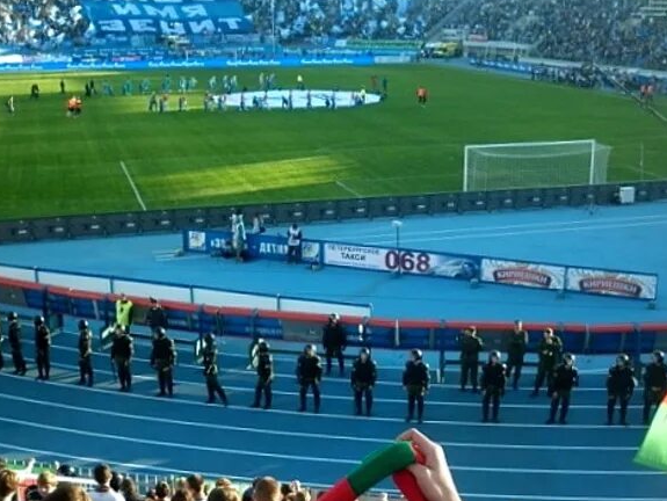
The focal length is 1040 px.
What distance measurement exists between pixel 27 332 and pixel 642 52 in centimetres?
6557

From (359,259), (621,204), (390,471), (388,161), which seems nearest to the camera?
(390,471)

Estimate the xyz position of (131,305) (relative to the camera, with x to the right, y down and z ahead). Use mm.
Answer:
(-4242, 1159, 21868)

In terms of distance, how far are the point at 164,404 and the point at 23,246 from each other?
507 inches

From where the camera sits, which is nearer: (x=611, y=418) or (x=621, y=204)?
(x=611, y=418)

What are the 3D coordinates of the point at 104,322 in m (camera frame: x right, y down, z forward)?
(-4.98, 1.58, 22.68)

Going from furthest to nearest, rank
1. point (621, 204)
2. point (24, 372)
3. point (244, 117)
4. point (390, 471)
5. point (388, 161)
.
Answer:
point (244, 117)
point (388, 161)
point (621, 204)
point (24, 372)
point (390, 471)

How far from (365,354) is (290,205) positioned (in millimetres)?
15167

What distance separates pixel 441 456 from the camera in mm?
3038

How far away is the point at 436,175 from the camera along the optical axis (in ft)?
128

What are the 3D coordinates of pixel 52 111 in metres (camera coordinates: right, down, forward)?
(-14.85, -7.34, 55.18)

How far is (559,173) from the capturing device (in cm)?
3782

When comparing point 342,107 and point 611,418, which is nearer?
point 611,418

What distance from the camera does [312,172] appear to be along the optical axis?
3907cm

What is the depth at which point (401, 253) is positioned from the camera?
26676 millimetres

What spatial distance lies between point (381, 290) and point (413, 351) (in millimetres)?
7998

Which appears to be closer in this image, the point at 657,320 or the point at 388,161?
the point at 657,320

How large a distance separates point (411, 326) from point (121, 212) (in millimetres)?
13555

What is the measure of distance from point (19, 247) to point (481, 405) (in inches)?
651

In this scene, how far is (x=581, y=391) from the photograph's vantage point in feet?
63.4

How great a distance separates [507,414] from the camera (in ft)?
60.1

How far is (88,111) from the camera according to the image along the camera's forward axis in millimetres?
54932

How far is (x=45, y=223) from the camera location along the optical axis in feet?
100
